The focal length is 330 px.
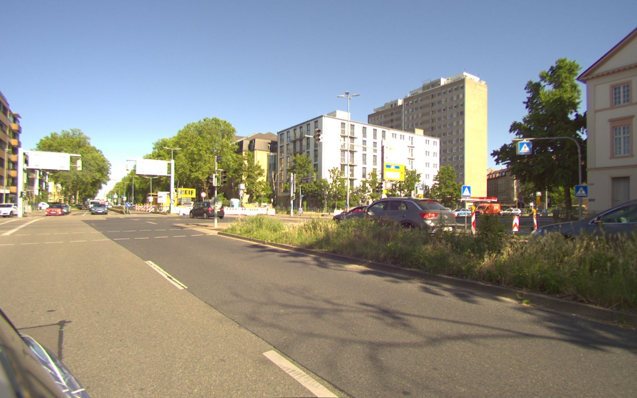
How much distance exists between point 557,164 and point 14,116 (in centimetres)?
8348

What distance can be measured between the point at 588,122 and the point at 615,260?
31693mm

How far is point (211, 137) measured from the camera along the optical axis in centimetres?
7275

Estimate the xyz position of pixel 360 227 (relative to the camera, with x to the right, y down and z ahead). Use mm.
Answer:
(1285, 792, 9164)

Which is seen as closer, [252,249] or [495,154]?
[252,249]

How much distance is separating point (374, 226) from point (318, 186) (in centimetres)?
5443

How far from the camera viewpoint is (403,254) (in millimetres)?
7138

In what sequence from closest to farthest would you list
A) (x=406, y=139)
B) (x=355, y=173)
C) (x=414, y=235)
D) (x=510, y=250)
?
(x=510, y=250), (x=414, y=235), (x=355, y=173), (x=406, y=139)

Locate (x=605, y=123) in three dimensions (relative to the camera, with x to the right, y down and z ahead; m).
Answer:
(24.50, -6.03, 27.72)

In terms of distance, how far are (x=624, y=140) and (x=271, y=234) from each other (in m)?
36.2

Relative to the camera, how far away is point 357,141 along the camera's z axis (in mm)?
68275

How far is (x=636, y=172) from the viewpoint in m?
25.9

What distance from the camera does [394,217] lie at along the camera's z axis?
1053 centimetres

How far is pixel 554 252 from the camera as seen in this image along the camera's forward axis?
17.9ft

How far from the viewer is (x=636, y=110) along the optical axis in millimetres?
26102

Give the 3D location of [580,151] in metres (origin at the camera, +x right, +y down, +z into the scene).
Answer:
(26.80, -4.55, 33.26)

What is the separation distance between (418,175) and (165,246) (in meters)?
74.1

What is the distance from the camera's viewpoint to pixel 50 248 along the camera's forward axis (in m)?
10.9

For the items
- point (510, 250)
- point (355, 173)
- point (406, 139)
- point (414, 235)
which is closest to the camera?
point (510, 250)

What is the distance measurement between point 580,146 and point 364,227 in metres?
34.8

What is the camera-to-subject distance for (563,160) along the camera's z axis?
106 feet

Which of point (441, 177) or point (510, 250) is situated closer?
point (510, 250)
